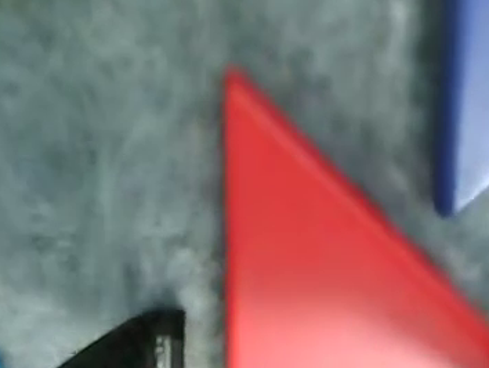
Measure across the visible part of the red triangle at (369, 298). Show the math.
Physical size: about 4.0 cm
Opposite edges: (227, 300), (464, 298)
Size in the image = sqrt((464 - 227)^2 + (300 - 298)^2) = 237 px
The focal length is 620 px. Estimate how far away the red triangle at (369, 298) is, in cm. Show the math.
Depth = focal length * physical size / size in the image = 620 * 4.0 / 237 = 10.5 cm
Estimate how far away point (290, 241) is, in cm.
10.0
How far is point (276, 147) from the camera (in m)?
0.093
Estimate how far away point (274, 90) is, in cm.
9.5
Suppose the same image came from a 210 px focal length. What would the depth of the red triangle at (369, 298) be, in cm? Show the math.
Depth = focal length * physical size / size in the image = 210 * 4.0 / 237 = 3.5 cm
